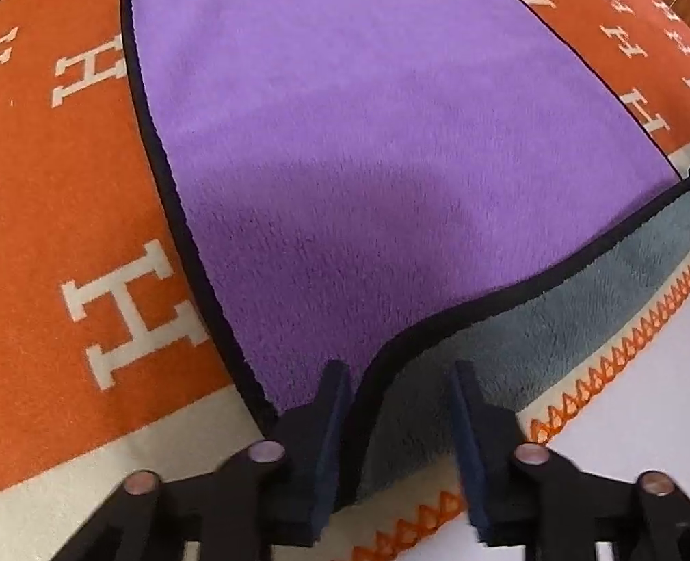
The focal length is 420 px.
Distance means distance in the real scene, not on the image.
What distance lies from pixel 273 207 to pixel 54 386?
0.362 feet

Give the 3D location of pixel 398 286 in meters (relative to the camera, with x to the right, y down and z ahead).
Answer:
(0.020, 0.002, 0.155)

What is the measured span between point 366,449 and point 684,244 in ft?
0.691

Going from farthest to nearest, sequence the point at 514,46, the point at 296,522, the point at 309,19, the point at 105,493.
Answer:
the point at 514,46, the point at 309,19, the point at 105,493, the point at 296,522

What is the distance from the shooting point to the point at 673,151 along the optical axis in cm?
23.2

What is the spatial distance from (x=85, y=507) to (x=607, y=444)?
206 millimetres

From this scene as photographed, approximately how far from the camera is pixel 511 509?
62 millimetres

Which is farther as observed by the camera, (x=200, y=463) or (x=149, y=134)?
(x=149, y=134)

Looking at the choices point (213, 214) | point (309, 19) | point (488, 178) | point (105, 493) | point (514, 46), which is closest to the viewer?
point (105, 493)

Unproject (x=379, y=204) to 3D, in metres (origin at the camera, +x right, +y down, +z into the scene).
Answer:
(0.013, -0.030, 0.167)

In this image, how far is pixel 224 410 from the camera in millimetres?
133

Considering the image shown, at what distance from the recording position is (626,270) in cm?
16.5

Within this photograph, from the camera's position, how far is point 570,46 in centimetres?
24.9

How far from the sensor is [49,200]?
0.150m

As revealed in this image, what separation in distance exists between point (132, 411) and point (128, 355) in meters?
0.020

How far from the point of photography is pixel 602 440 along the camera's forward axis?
5.74 inches

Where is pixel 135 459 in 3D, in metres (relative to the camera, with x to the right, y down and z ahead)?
(-0.073, 0.060, 0.121)

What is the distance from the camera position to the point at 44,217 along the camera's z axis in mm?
147

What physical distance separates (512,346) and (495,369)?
0.011 m

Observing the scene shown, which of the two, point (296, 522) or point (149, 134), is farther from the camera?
point (149, 134)

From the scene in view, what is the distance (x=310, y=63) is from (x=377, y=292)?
0.407 feet

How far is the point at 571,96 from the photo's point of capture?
0.223 m

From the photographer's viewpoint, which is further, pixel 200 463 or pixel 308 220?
pixel 308 220
